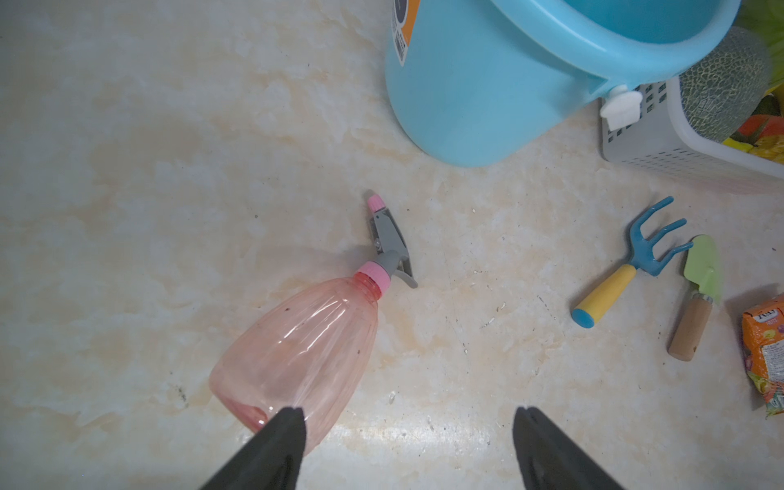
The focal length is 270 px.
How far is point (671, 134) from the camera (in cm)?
26.0
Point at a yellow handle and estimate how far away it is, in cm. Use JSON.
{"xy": [592, 308], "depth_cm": 30.3}
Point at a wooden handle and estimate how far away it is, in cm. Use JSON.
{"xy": [692, 324], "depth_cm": 34.5}
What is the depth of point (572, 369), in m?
0.314
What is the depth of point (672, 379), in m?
0.353
